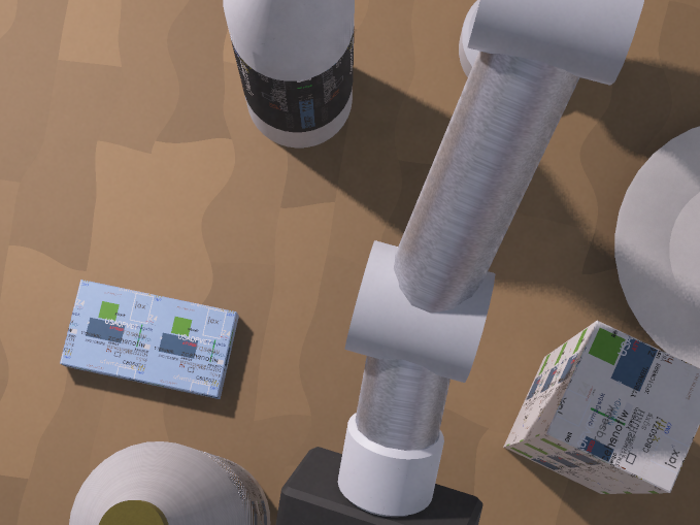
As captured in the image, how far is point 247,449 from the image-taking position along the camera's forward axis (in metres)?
0.879

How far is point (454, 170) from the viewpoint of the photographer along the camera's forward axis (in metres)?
0.590

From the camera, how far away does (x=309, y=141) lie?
0.905 metres

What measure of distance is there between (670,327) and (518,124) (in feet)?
1.197

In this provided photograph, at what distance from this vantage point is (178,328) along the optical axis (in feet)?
2.863

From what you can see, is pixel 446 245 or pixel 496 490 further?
pixel 496 490

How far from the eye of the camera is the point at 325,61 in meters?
0.754

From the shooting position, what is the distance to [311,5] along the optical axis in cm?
70.4

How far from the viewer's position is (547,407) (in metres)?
0.739

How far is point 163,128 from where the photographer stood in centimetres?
91.9

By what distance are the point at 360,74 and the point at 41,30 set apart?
234 mm

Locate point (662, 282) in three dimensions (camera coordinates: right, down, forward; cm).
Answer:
(21.6, 1.4, 89.3)

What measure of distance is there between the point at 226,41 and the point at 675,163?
331 millimetres

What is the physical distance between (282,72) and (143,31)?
8.51 inches

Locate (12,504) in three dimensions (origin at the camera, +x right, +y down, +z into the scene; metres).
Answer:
(-0.229, 0.164, 0.872)

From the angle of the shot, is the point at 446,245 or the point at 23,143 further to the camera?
the point at 23,143
